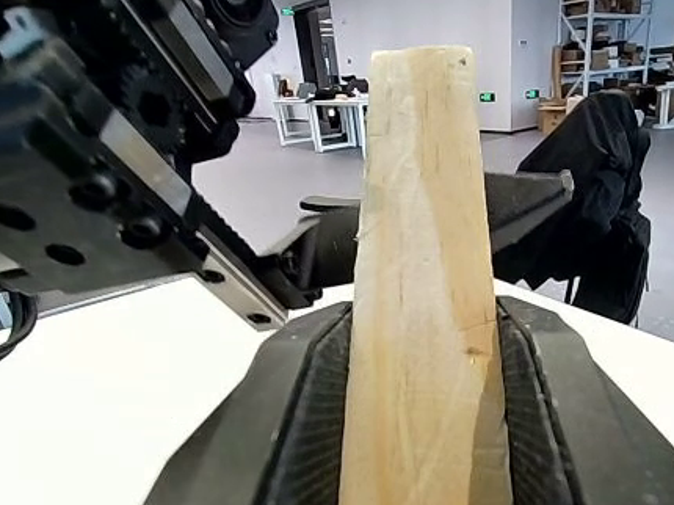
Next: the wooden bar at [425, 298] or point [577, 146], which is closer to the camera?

The wooden bar at [425, 298].

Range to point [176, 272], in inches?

4.1 in.

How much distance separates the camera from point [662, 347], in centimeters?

42.0 cm.

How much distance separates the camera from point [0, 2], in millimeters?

99 mm.

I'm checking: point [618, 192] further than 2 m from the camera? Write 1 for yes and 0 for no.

0

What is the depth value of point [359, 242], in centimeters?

10.5 cm.

